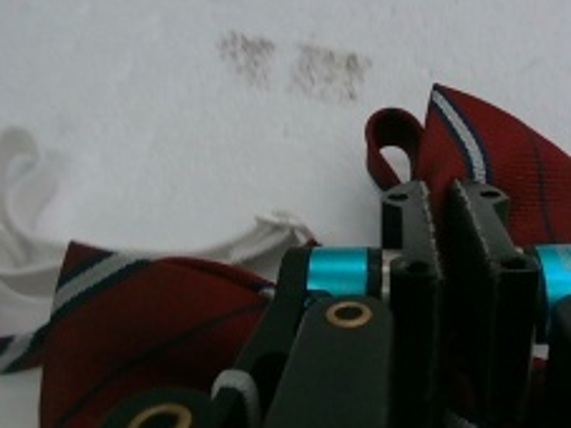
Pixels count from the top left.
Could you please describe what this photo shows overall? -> A dark gripper with bright blue cylindrical parts is in front of dark red fabric with grey and navy stripes, which looks like a necktie. The fabric lies on a white surface with a couple of brownish smudges. A white strap or strip of cloth is on the left.
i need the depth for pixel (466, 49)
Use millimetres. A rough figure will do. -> The range from the camera to pixel (466, 49) is 166 mm.
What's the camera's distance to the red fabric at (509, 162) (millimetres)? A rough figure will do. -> The camera's distance to the red fabric at (509, 162) comes out to 108 mm.
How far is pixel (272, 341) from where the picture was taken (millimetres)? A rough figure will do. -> The distance from the camera to pixel (272, 341) is 73 mm.
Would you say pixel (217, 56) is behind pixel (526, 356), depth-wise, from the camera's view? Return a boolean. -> true
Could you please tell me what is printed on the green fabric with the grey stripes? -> The striped fabric is dark red, not green.
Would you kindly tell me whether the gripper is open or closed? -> It looks nearly closed, with a narrow gap.
